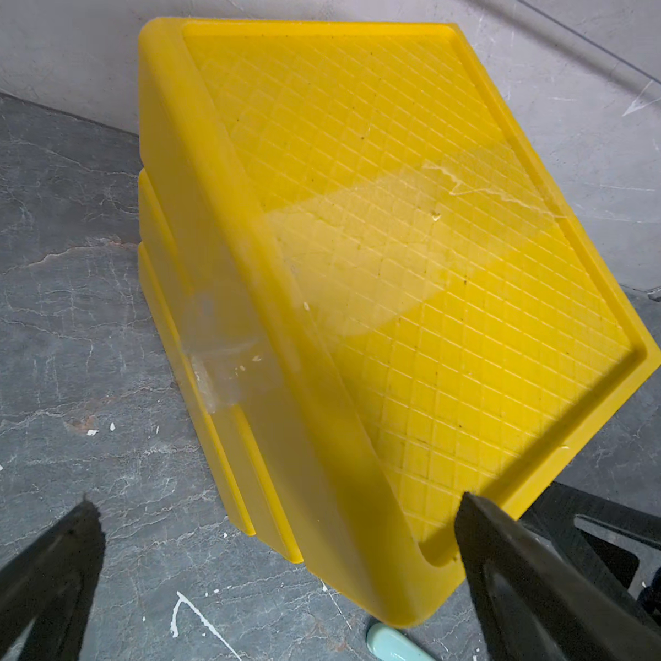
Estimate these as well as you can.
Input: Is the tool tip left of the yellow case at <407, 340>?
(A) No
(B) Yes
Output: (B) Yes
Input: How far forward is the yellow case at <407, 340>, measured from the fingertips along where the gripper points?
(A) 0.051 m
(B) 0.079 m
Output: (A) 0.051 m
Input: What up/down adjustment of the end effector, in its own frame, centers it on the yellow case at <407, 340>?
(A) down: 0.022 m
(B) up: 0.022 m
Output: (B) up: 0.022 m
